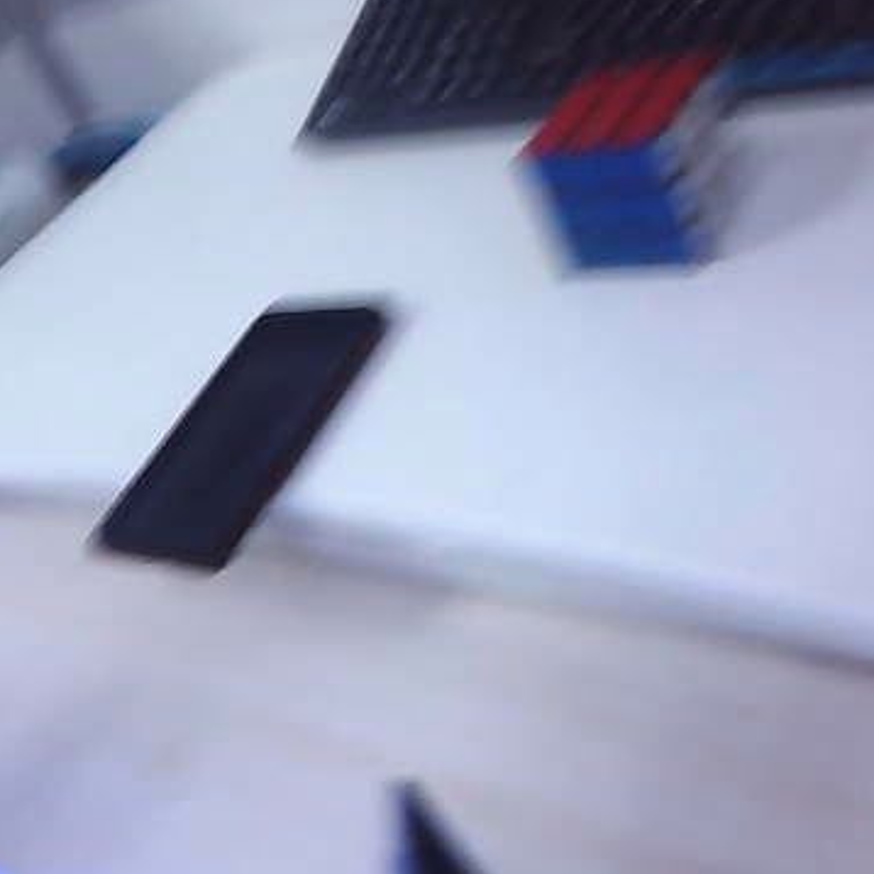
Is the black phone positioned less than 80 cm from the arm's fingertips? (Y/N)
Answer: Y
